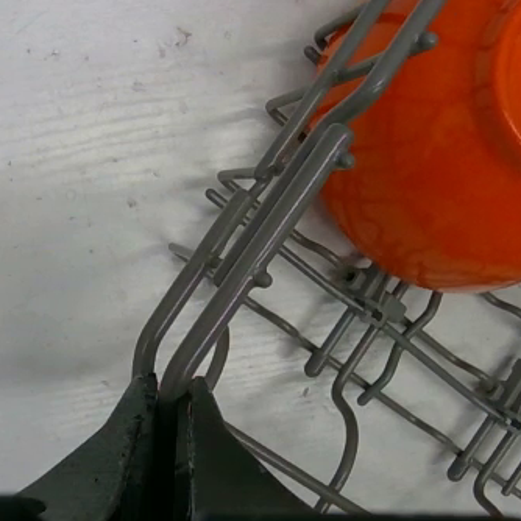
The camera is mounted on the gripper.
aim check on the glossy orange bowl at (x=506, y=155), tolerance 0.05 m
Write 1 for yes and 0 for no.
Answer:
0
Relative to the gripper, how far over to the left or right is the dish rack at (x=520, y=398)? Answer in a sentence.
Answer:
I'd say 0.143 m right.
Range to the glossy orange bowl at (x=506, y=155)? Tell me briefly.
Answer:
Close to 0.152 m.
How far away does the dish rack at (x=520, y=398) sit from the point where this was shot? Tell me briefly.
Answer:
Roughly 0.254 m.
